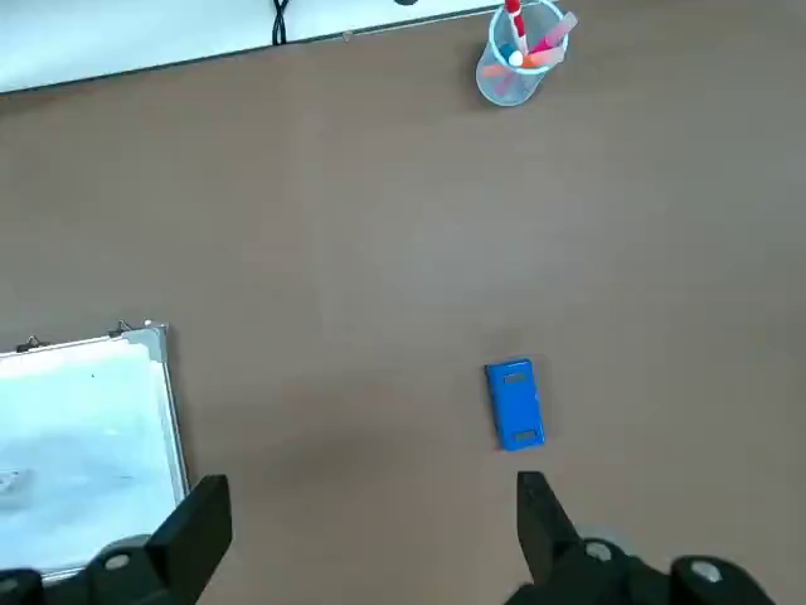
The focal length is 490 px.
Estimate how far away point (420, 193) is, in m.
0.63
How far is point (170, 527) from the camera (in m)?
0.11
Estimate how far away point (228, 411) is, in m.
0.63
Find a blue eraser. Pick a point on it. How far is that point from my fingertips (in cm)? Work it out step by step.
Where the fingertips would meet: at (377, 475), depth ≈ 15.6 cm
Blue eraser: at (510, 378), depth ≈ 60.0 cm
Ahead = object depth - fingertip depth = 60.0 - 15.6 = 44.4 cm
Right of the fingertips ≈ 13.9 cm
Down from the fingertips ≈ 3.6 cm
Total distance = sqrt(ahead^2 + right^2 + down^2) = sqrt(44.4^2 + 13.9^2 + 3.6^2) = 46.7 cm
